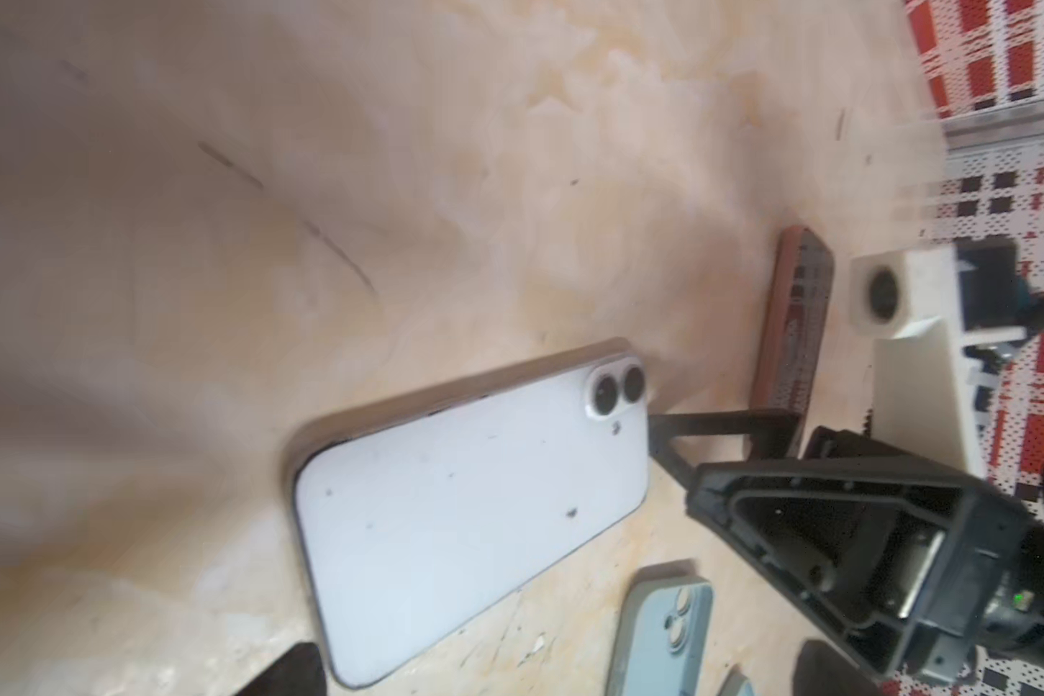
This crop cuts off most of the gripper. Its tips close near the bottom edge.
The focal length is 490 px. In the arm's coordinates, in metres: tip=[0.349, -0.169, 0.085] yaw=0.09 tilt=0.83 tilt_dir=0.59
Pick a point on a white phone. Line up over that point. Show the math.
White phone: pixel (441, 505)
Where the gripper would land: (385, 557)
Gap right in the picture ≈ 0.019 m
Gap up in the picture ≈ 0.011 m
Picture right, in the arm's axes = (cos(yaw), sin(yaw)) = (cos(0.09), sin(0.09)) = (0.996, 0.090)
Picture up, in the arm's axes = (-sin(yaw), cos(yaw)) = (-0.090, 0.996)
Move = gap right * picture right + gap up * picture up = 0.019 * (0.996, 0.090) + 0.011 * (-0.090, 0.996) = (0.018, 0.013) m
Target = tip + move = (0.349, -0.169) + (0.018, 0.013) = (0.367, -0.156) m
Length of the move = sqrt(0.018^2 + 0.013^2) = 0.022 m
Lined up already (within 0.02 m)? 0.022 >= 0.02, so no
